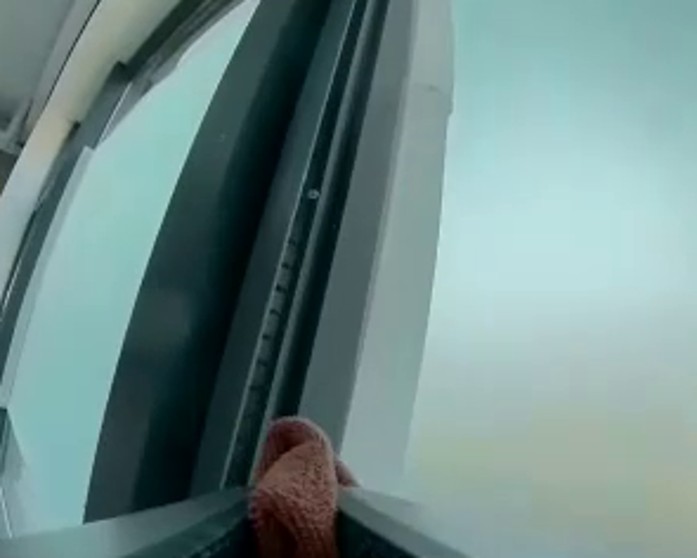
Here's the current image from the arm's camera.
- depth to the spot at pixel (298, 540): 0.077 meters
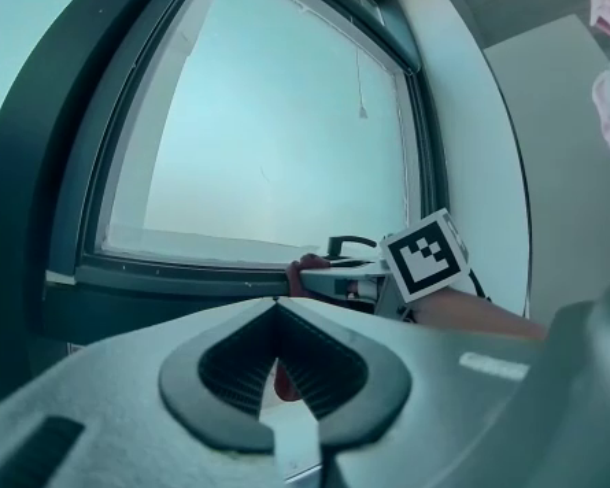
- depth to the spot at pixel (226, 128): 0.291 meters
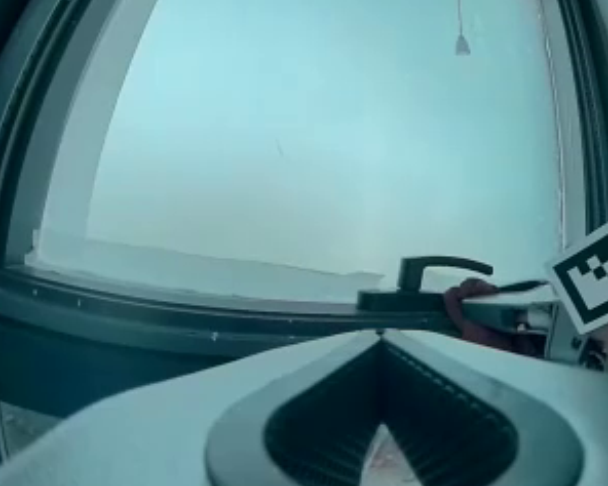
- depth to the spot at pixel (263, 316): 0.267 meters
